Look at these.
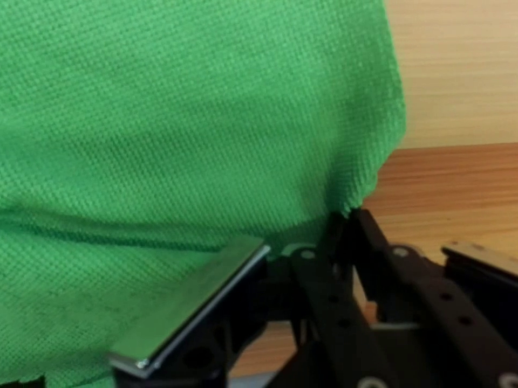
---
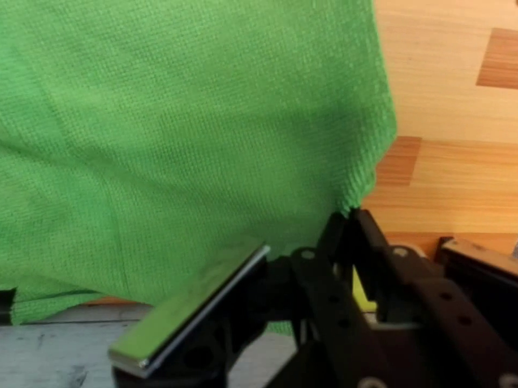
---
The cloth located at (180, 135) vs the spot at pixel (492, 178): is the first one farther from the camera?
no
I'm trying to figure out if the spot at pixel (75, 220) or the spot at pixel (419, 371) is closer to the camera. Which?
the spot at pixel (419, 371)
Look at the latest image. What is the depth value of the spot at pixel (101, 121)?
18.7 cm
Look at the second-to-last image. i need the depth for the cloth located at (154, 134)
13.9 cm
